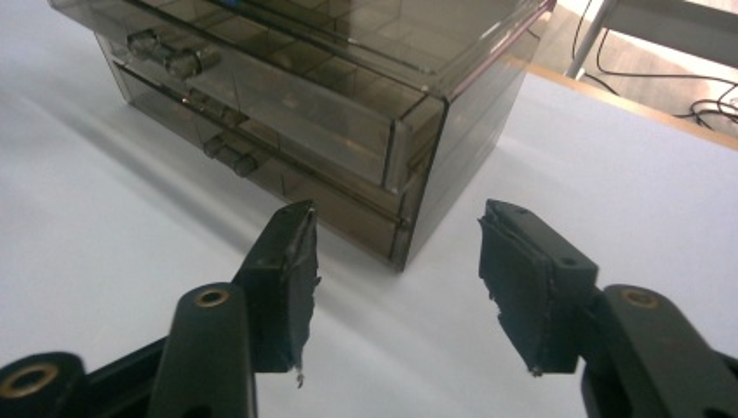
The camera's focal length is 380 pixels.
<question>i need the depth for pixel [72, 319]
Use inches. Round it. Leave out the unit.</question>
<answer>7</answer>
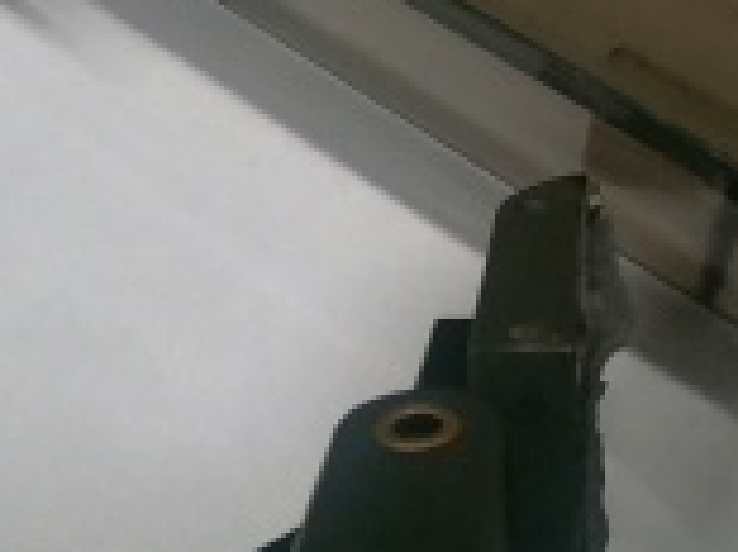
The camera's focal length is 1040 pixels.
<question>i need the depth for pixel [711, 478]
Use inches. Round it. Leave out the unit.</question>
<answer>4</answer>
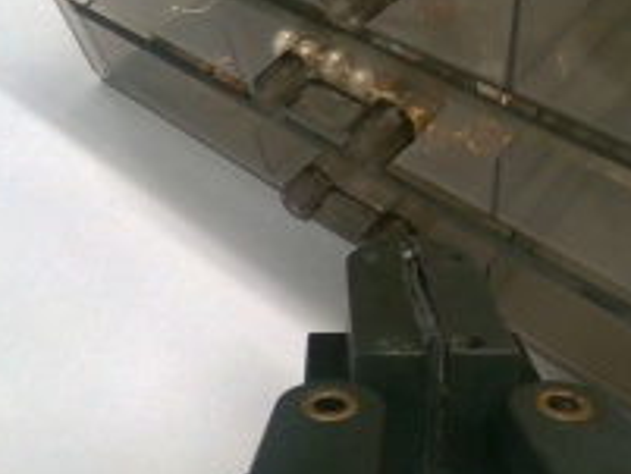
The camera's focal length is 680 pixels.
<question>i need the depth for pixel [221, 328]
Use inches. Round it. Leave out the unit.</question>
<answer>7</answer>
